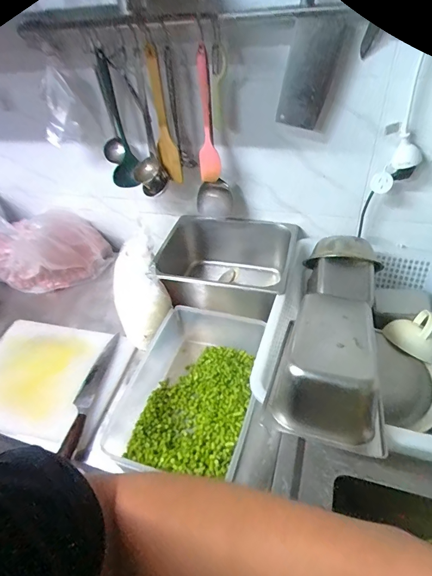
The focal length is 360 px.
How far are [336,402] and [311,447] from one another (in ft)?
0.71

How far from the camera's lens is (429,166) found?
76.7cm

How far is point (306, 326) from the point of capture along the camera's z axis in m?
0.61

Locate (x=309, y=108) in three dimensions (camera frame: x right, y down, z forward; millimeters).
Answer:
(190, -364, 722)

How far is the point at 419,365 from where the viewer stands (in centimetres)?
72.1

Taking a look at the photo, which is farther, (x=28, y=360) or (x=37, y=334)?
(x=37, y=334)

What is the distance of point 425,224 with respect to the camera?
851mm

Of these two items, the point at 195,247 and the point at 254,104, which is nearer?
the point at 254,104

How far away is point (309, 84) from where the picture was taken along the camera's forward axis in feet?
2.28

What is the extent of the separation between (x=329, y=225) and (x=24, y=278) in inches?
34.05

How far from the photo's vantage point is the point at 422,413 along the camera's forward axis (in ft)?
2.12

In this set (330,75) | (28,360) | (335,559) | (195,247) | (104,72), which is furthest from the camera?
(195,247)

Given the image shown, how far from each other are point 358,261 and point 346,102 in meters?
0.32

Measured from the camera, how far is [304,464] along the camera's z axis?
646 millimetres

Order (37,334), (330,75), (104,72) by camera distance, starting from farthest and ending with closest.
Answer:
(37,334), (104,72), (330,75)

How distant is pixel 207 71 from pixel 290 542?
30.24 inches

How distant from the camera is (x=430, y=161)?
76.2cm

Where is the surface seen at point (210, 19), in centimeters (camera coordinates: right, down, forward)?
(-1.1, -49.5, 65.8)

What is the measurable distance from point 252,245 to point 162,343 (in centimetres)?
38.4

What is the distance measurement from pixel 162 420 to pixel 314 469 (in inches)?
11.66

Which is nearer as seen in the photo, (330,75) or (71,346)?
(330,75)

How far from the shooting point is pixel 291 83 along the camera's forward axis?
0.70m

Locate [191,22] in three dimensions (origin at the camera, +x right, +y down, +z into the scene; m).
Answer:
(-0.048, -0.515, 0.691)
